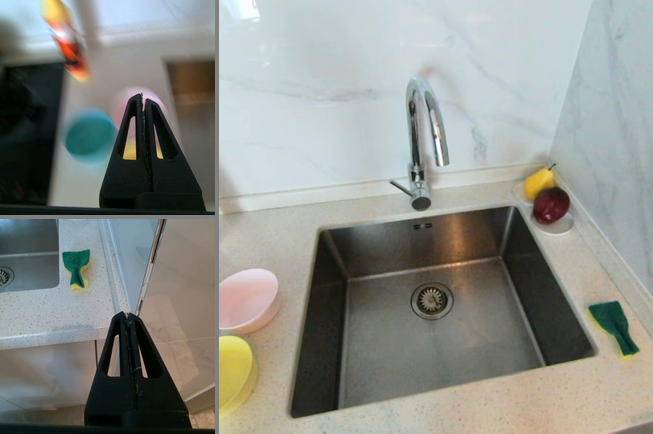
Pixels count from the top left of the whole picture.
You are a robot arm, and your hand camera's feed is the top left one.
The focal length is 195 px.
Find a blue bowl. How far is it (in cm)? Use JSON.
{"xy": [89, 136], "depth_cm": 45.3}
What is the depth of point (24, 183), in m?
0.41
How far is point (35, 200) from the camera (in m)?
0.40
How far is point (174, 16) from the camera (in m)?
0.58
